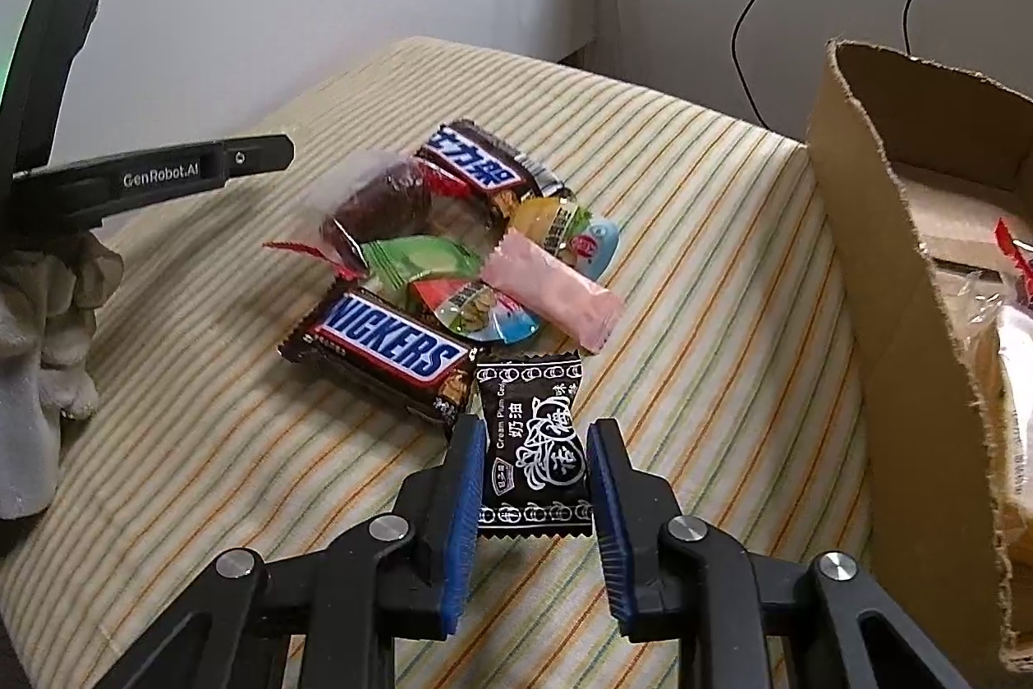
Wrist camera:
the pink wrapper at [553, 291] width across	2.0 cm
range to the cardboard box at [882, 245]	13.3 cm
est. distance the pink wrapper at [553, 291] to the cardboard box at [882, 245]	11.2 cm
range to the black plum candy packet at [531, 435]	11.6 cm
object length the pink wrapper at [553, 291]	5.0 cm
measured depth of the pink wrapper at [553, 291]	16.9 cm
